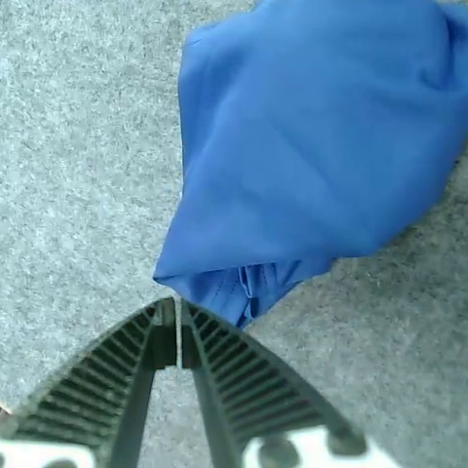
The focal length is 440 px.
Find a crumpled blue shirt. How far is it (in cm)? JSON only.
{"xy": [319, 145], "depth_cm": 19.1}
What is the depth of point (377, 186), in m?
0.190
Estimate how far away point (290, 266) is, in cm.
23.1
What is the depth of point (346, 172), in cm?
19.1
